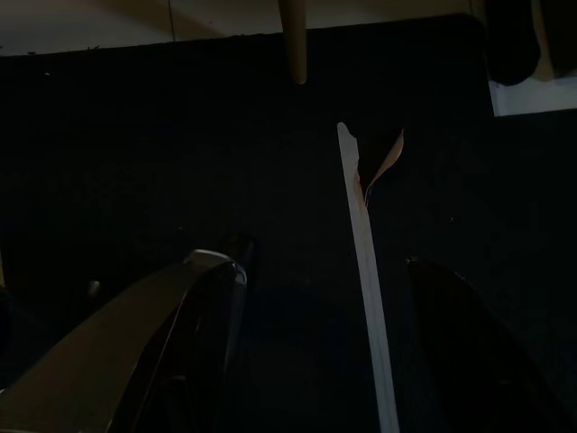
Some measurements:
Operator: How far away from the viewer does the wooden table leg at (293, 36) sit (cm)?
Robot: 52.5 cm
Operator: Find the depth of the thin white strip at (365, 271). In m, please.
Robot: 0.634 m
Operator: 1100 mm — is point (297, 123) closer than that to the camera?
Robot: yes
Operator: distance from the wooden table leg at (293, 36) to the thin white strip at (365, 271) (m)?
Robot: 0.396 m
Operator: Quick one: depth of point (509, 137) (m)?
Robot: 0.666 m
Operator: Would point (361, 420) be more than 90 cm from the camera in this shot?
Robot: no
